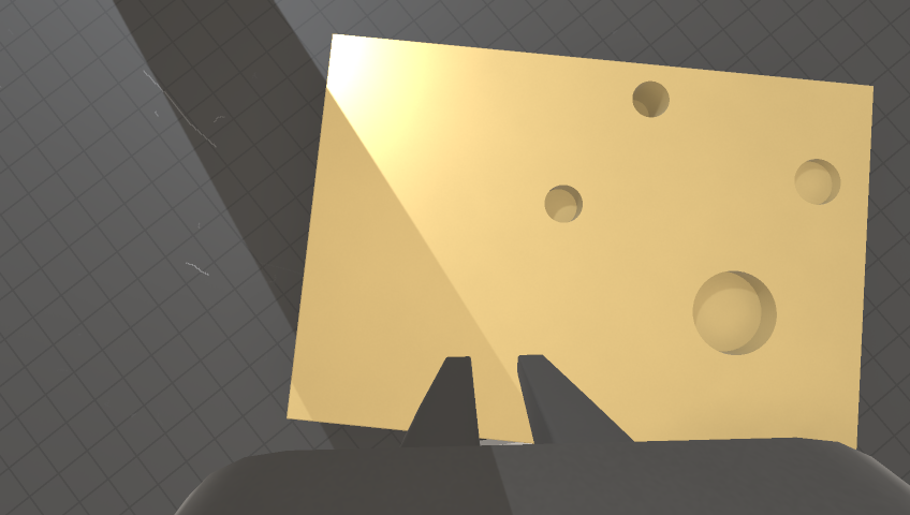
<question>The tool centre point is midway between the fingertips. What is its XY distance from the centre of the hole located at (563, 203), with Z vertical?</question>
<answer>approximately 2.4 inches</answer>
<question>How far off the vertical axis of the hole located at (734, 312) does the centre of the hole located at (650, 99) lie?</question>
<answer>approximately 3.5 inches</answer>
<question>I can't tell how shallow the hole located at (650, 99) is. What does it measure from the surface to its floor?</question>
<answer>approximately 0.6 inches</answer>
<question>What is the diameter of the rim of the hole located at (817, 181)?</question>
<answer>approximately 0.7 inches</answer>
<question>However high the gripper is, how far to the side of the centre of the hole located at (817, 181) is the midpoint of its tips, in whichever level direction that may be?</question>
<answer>approximately 5.7 inches</answer>
